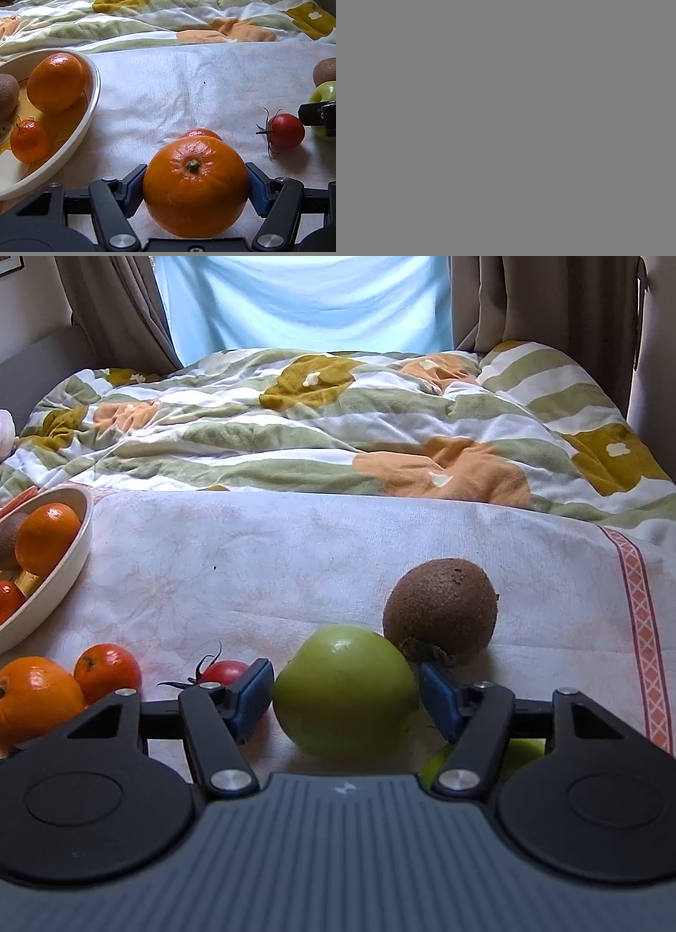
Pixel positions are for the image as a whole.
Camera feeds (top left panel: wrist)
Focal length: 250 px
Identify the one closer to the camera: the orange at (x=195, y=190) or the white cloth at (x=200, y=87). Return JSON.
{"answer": "orange"}
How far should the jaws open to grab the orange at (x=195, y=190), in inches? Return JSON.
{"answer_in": 2.1}
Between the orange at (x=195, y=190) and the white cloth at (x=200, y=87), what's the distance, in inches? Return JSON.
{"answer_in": 6.4}
